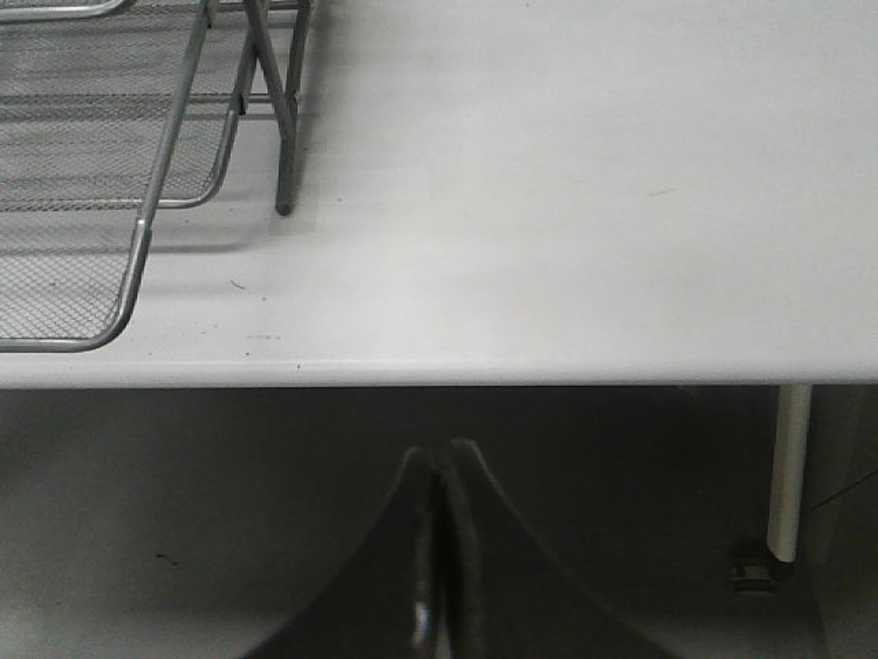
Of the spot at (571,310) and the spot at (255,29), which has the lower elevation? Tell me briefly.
Of the spot at (571,310) and the spot at (255,29), the spot at (571,310) is lower.
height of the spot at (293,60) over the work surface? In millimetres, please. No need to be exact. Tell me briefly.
The spot at (293,60) is 19 mm above the work surface.
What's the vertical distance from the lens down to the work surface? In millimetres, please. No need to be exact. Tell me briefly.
The lens's height over the work surface is 353 mm.
